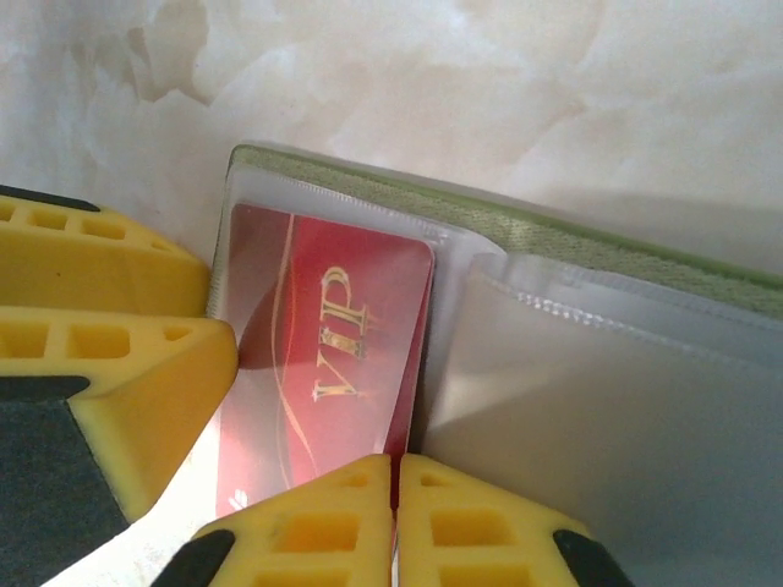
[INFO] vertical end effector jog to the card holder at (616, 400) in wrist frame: 1 in up
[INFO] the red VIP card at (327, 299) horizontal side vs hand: left
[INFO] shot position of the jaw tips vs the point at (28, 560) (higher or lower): higher
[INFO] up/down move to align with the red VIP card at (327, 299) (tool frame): 1 in up
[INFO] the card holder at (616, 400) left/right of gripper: right
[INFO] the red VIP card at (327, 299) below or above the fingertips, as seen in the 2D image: above
